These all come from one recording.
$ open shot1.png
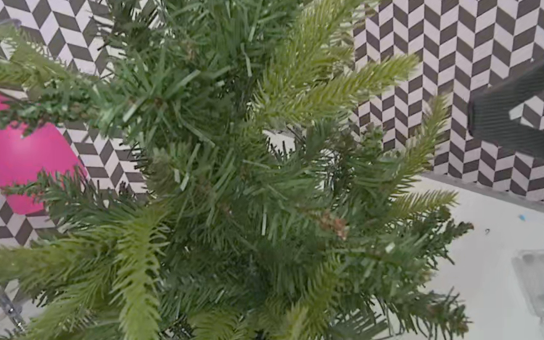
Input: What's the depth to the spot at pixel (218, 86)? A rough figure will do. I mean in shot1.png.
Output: 169 mm
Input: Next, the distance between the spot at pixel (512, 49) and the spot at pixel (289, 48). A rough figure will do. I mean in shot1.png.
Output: 467 mm
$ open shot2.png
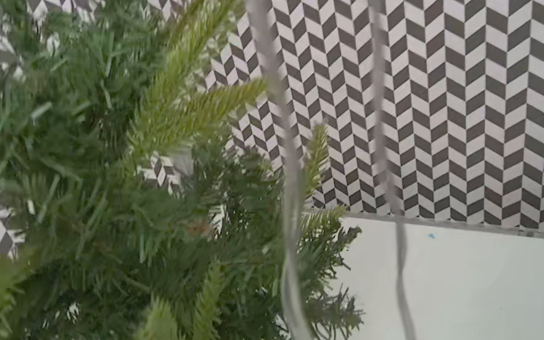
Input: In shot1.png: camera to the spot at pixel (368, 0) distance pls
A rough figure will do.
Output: 179 mm
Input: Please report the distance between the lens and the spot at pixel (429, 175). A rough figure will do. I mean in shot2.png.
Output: 629 mm
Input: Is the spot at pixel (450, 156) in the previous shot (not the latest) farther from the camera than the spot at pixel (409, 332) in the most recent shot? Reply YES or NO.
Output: YES
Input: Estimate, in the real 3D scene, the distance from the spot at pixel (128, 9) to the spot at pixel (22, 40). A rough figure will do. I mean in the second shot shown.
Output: 49 mm
